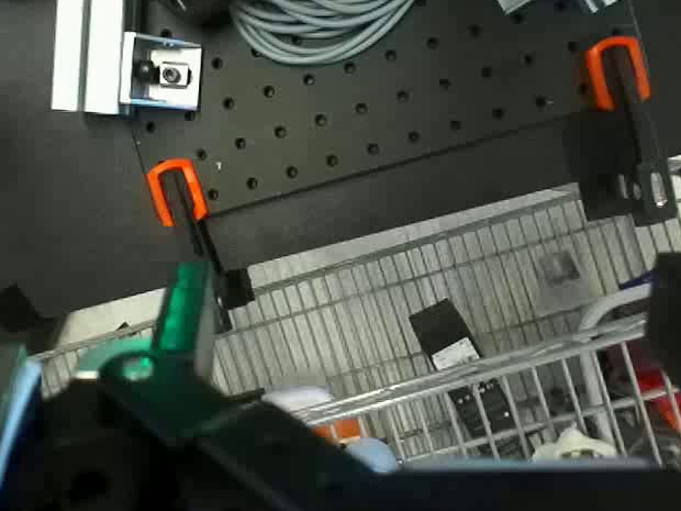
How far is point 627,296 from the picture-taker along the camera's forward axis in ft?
3.265

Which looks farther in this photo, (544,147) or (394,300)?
(394,300)

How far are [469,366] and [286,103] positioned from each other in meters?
0.233

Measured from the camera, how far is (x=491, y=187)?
500 millimetres

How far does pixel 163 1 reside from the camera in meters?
0.457

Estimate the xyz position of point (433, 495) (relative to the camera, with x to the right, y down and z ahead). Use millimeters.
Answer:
(9, 25, 86)

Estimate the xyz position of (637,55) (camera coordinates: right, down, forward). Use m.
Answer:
(0.169, -0.115, 0.466)

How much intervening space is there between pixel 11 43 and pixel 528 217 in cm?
80.9

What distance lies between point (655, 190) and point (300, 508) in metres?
0.439

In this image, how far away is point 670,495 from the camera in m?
0.096

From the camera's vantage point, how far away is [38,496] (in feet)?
0.361

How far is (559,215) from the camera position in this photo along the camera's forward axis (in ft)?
3.770

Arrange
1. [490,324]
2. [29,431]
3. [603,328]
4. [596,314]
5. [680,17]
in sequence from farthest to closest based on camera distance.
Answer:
[490,324] > [596,314] > [603,328] > [680,17] > [29,431]

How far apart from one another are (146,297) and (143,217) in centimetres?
75.5

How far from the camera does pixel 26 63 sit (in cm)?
50.7

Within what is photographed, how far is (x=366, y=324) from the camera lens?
3.917 feet

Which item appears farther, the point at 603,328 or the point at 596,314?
the point at 596,314

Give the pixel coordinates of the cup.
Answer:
[372,454]
